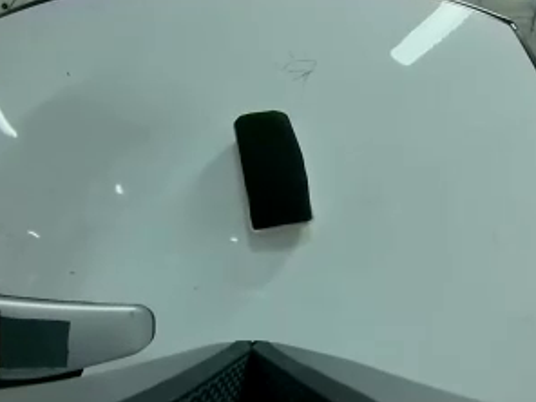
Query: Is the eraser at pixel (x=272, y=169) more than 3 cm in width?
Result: yes
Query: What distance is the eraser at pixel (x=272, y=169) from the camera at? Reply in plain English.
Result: Relative to the camera, the eraser at pixel (x=272, y=169) sits at a depth of 23.7 cm.
